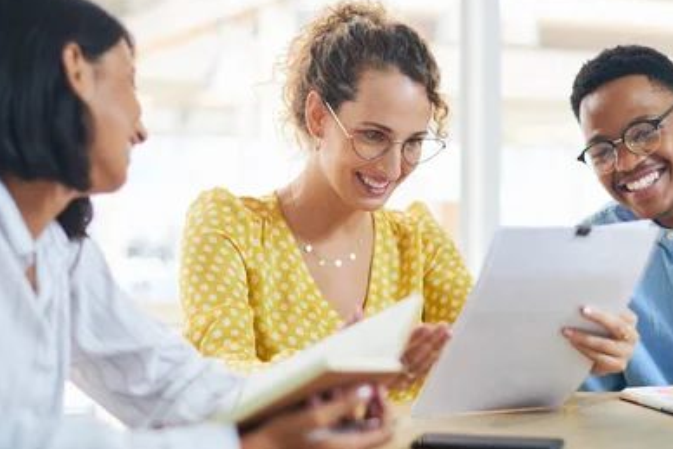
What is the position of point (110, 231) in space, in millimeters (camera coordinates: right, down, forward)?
(-621, 19, 2740)

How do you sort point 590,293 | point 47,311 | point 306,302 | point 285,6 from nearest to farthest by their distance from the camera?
1. point 47,311
2. point 590,293
3. point 306,302
4. point 285,6

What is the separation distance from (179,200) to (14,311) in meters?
1.72

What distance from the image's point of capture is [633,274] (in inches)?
58.1

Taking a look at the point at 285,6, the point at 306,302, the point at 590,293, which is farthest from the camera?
the point at 285,6

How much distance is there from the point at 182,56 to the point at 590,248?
1.69 meters

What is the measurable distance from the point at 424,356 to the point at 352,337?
1.38 ft

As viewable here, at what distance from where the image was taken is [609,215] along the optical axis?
2.11 meters

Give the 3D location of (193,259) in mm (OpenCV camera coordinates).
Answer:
(-264, 64, 1840)

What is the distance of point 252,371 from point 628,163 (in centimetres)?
88

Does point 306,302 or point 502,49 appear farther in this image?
point 502,49

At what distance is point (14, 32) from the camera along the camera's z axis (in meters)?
1.09

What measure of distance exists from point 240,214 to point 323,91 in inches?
12.1

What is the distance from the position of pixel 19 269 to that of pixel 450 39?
2.15m

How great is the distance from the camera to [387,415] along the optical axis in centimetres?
116

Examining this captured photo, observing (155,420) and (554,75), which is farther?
(554,75)

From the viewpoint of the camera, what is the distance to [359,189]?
1938 mm

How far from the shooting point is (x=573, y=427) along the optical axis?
4.55ft

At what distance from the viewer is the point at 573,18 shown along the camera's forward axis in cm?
319

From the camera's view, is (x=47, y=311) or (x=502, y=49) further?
(x=502, y=49)

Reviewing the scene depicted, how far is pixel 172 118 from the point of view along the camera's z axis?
279cm

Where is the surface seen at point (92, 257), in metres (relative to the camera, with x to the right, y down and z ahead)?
(-0.32, 0.04, 1.31)

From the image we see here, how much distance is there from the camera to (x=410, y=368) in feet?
5.00
